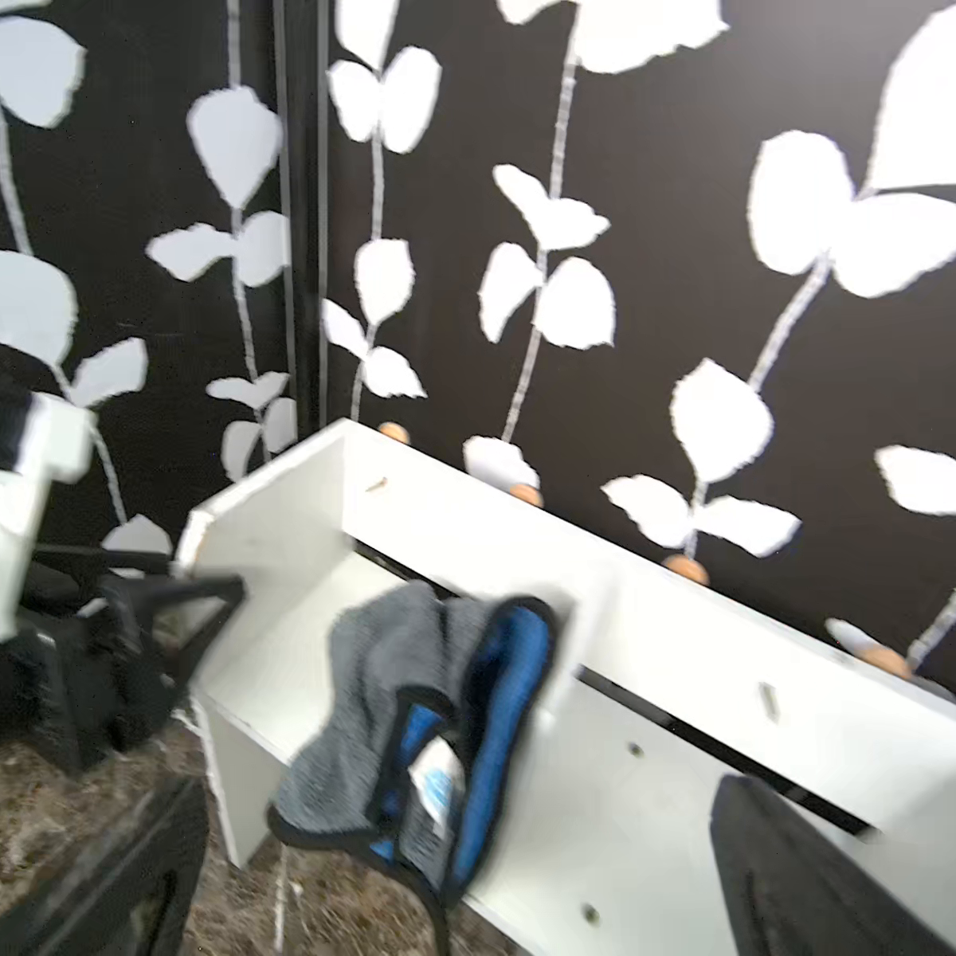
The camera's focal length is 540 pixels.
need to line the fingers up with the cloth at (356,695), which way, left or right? Left
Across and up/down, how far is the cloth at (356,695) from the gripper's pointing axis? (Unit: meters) Left: 0.051 m, then down: 0.126 m
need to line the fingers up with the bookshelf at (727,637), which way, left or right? Right
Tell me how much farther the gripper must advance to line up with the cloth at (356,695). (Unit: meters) Approx. 0.143 m
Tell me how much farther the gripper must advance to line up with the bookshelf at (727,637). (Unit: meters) Approx. 0.160 m
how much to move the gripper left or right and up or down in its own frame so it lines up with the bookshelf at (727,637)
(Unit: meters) Right: 0.144 m, then down: 0.102 m
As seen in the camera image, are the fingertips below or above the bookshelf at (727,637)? Below
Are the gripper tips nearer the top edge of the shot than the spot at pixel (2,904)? Yes
